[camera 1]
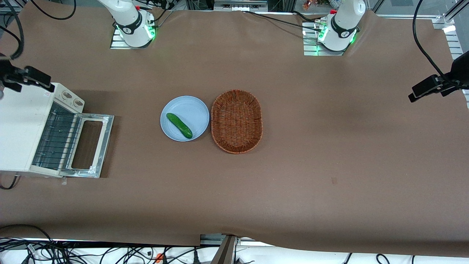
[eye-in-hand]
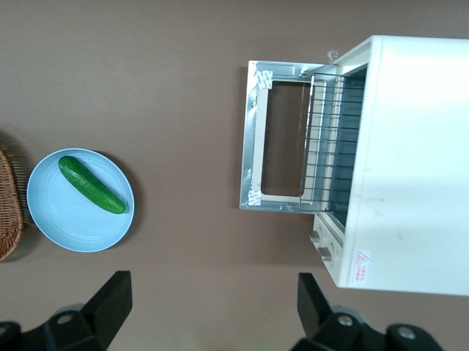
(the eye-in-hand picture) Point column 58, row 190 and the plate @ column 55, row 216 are 59 millimetres apart.
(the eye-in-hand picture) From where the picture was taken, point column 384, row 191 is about 386 millimetres away.
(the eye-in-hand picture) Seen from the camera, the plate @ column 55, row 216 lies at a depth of 612 millimetres.
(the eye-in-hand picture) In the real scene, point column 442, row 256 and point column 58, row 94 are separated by 735 millimetres, point to point.
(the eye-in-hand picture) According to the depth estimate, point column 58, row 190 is 603 millimetres from the camera.
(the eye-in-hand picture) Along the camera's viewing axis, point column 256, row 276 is 643 millimetres out.
